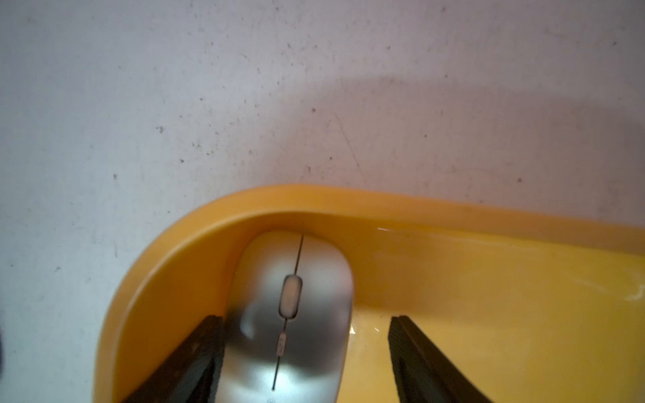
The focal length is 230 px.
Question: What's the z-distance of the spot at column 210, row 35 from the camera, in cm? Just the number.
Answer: 11.2

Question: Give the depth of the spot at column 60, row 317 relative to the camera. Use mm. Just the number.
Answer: 128

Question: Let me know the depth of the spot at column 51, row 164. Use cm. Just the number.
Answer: 11.9

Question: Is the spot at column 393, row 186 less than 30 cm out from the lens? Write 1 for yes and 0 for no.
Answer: 1

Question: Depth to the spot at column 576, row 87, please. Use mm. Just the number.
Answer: 108

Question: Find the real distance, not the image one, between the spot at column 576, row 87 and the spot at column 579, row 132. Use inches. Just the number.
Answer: 0.8

